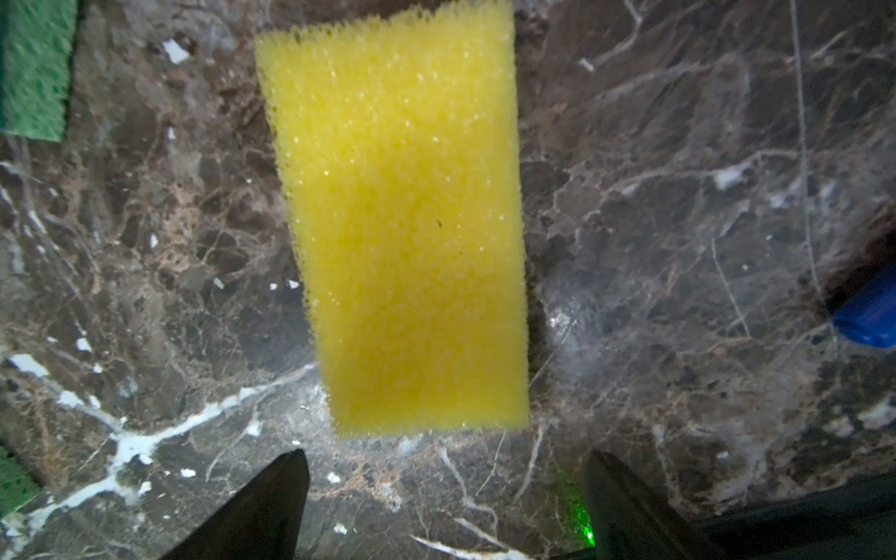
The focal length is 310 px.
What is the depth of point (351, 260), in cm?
11.7
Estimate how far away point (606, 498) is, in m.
0.084
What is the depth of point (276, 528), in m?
0.080
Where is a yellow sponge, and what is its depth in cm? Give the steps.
Position in the image: (390, 98)
Edges: (290, 224), (520, 211)
Size in pixels = √((520 − 290)² + (224 − 211)²) = 230 px
True size ≈ 8.3 cm
Depth = focal length × true size / size in pixels = 310 × 8.3 / 230 = 11.2 cm
